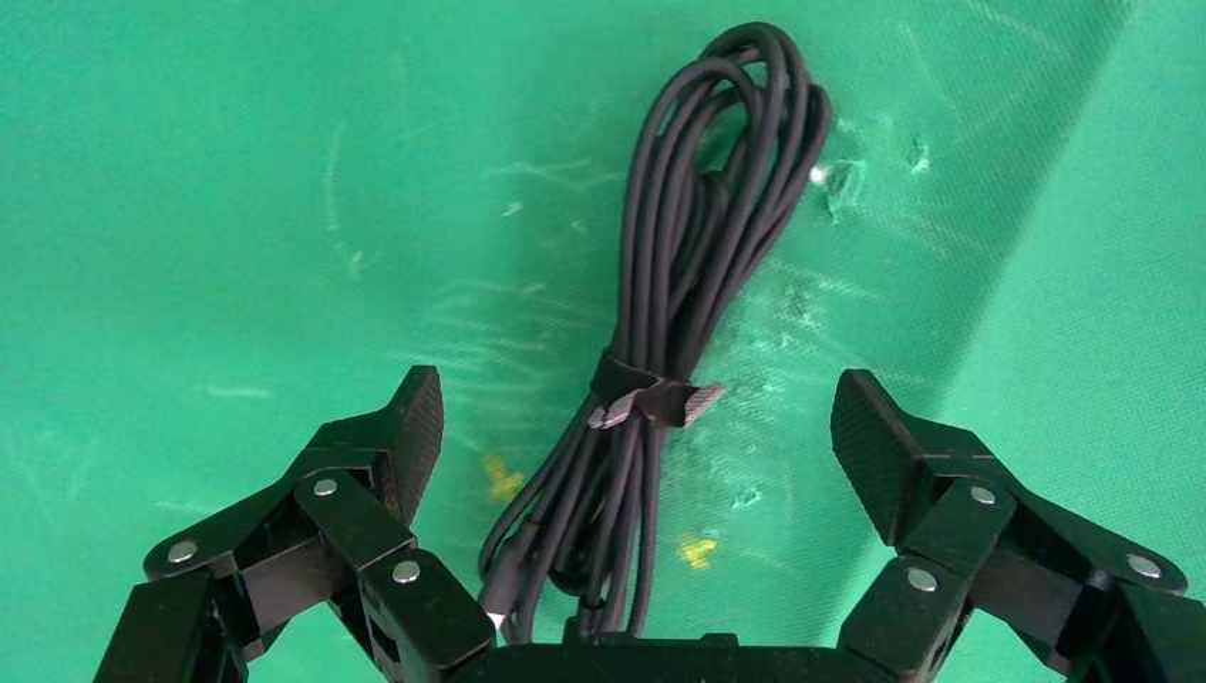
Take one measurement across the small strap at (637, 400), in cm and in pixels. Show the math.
Actual size ≈ 3.0 cm
Endpoints: (591, 386), (696, 418)
Size in the image = √((696 − 591)² + (418 − 386)²) = 110 px
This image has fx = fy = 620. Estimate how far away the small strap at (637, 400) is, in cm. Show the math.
Distance from the camera = focal length × actual size / size in the image = 620 × 3.0 / 110 = 16.9 cm
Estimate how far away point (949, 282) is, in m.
0.18
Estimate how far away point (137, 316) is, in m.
0.18
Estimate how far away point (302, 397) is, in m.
0.19
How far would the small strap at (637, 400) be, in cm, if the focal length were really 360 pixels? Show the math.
Distance from the camera = focal length × actual size / size in the image = 360 × 3.0 / 110 = 9.8 cm
